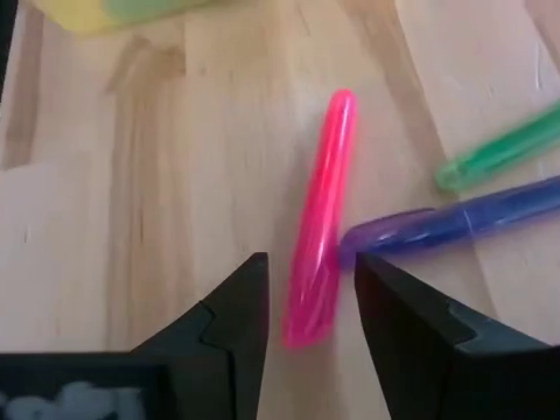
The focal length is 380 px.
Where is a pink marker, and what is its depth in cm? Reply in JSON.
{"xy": [315, 268], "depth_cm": 11.2}
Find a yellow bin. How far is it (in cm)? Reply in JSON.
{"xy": [84, 16], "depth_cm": 17.2}
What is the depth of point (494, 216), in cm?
11.2
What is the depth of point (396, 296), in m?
0.082
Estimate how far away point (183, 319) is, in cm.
6.8
